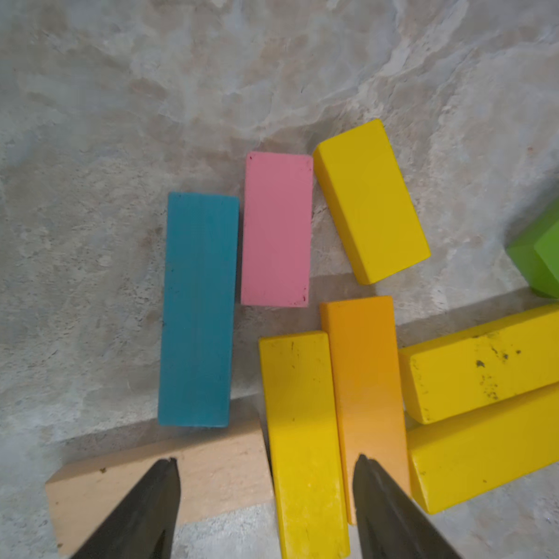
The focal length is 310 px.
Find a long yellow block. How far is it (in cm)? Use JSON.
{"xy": [299, 434], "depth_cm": 12.9}
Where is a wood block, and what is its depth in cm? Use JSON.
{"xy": [215, 472], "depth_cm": 12.7}
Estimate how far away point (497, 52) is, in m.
0.15
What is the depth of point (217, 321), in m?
0.12
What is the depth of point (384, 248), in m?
0.13
